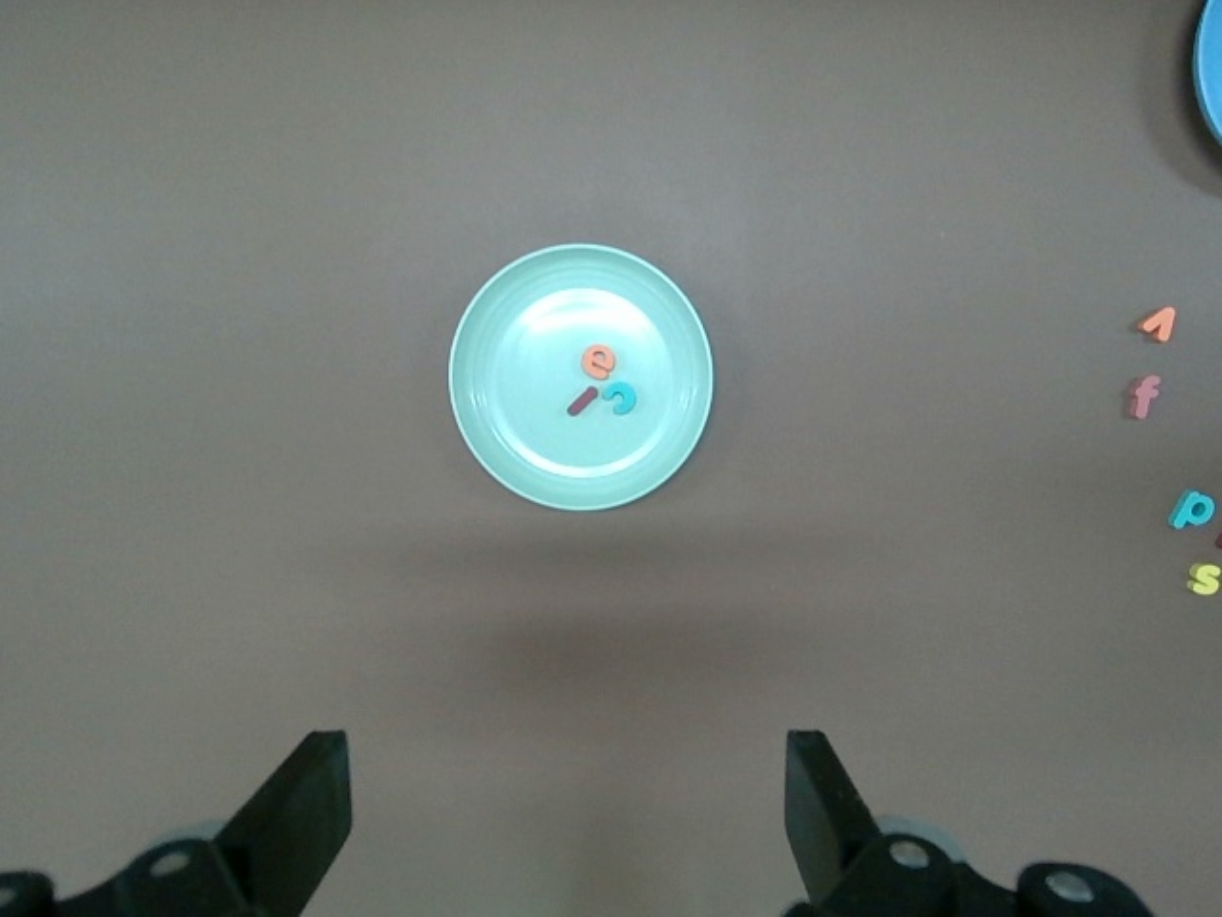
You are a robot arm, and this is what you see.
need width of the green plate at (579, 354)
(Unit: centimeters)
roughly 19.7 centimeters
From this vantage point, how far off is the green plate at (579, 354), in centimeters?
roughly 57.0 centimeters
